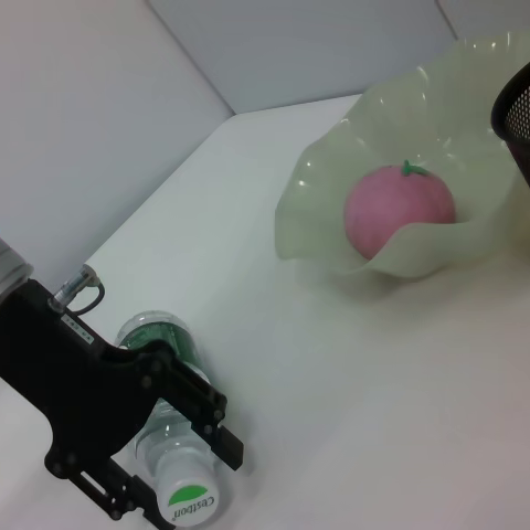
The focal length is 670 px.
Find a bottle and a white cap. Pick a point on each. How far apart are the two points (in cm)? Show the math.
Bottle: pixel (173, 455), depth ≈ 35.8 cm
White cap: pixel (189, 494), depth ≈ 34.0 cm
Gap across the image ≈ 1.7 cm
Depth gap = 35.8 − 34.0 = 1.8 cm
Distance = √(gap across the image² + depth gap²) = √(1.7² + 1.8²) = 2.5 cm
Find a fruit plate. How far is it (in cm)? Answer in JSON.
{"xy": [426, 116], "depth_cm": 49.0}
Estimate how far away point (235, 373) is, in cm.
45.9
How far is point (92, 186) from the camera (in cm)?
86.5
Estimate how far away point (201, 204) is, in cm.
73.9
